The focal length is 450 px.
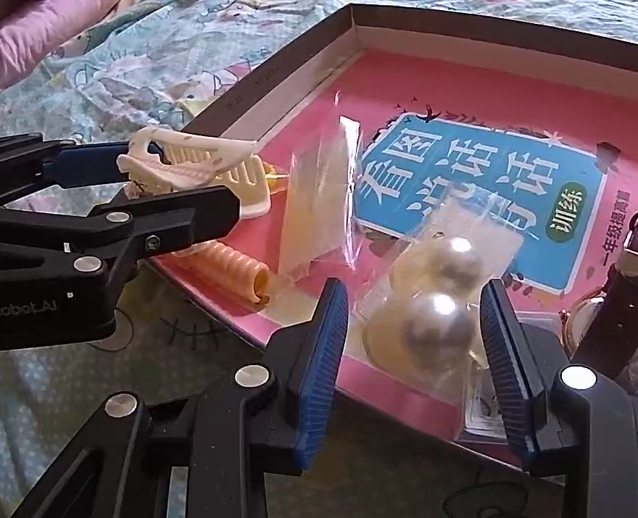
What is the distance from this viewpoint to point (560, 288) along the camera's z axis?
15.6cm

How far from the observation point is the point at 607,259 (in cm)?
15.6

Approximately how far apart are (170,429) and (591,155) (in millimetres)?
215

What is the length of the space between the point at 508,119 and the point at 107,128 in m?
0.322

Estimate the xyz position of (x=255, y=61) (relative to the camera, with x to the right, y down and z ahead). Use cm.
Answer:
(-5.9, -16.3, 34.9)

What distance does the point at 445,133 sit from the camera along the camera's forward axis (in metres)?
0.228

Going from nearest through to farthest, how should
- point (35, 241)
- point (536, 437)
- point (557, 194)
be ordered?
point (536, 437)
point (35, 241)
point (557, 194)

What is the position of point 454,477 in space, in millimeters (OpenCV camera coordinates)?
(41, 76, 134)

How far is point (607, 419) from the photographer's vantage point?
5.9 centimetres

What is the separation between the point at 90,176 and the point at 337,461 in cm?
15.5

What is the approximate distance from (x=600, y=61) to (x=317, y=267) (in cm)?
20.0

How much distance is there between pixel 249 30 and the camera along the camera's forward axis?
40.5cm

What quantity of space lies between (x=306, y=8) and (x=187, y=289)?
349 millimetres

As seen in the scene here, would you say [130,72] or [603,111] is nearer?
[603,111]

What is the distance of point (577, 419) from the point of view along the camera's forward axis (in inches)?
2.56

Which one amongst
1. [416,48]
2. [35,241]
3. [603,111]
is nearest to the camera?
[35,241]

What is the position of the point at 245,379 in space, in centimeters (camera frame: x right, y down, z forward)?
(-1.5, 2.4, 8.4)

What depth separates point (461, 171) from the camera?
0.206 m

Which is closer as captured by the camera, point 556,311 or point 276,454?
point 276,454

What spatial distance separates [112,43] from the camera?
0.509 meters

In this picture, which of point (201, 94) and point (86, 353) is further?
point (201, 94)

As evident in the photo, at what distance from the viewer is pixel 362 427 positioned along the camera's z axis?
0.506ft

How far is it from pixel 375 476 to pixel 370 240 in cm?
10.2
